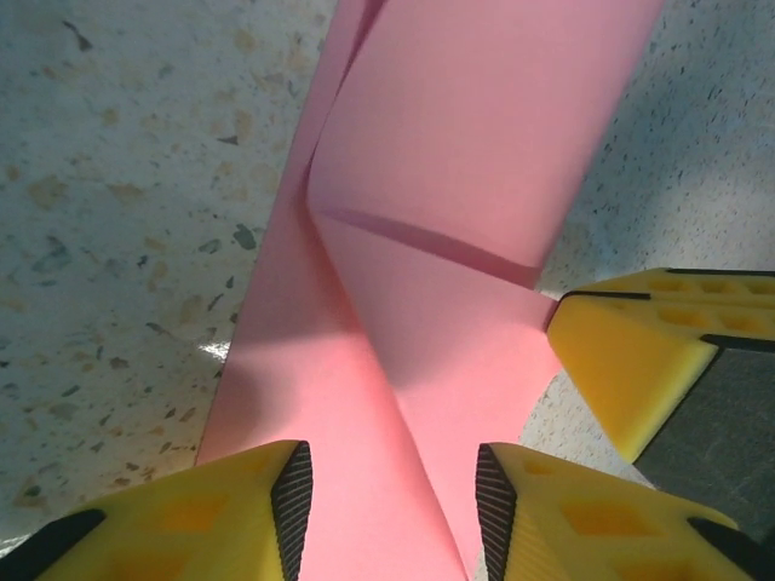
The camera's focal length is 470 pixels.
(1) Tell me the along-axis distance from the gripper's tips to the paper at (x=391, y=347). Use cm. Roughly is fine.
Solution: Approximately 3 cm
